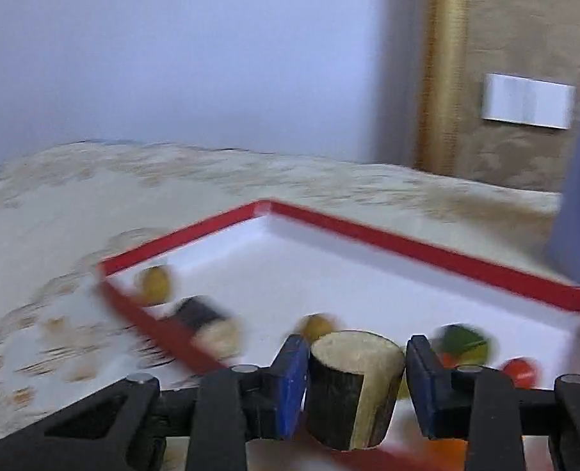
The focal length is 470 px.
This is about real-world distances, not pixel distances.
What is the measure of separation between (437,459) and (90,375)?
20.6 cm

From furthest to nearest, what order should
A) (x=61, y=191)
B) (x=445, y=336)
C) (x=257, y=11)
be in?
(x=257, y=11) → (x=61, y=191) → (x=445, y=336)

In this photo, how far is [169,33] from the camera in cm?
96.6

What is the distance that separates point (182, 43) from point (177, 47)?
15 mm

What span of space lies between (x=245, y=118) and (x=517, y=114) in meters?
0.559

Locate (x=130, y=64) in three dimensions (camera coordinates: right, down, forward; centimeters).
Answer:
(-37.3, -38.2, 100.4)

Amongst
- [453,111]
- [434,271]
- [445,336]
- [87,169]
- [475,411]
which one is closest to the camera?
[475,411]

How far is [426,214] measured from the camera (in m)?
0.517

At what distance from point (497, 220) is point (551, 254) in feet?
0.330

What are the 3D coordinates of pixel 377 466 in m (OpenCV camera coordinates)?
(0.036, 0.103, 0.192)

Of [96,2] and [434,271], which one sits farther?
[96,2]

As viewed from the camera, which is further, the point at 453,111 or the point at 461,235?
the point at 453,111

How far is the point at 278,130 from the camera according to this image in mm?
1006

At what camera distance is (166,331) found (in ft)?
0.916

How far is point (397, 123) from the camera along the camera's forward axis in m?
0.959

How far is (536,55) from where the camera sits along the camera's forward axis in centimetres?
77.4

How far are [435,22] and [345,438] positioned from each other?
2.714 feet

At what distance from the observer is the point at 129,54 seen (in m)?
0.995

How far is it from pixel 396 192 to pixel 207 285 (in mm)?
304

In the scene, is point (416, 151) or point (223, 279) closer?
point (223, 279)

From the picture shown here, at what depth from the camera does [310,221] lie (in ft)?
1.404

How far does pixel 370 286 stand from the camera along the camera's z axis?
1.205 ft

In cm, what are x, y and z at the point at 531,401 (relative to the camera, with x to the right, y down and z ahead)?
(4.6, 3.3, 8.1)
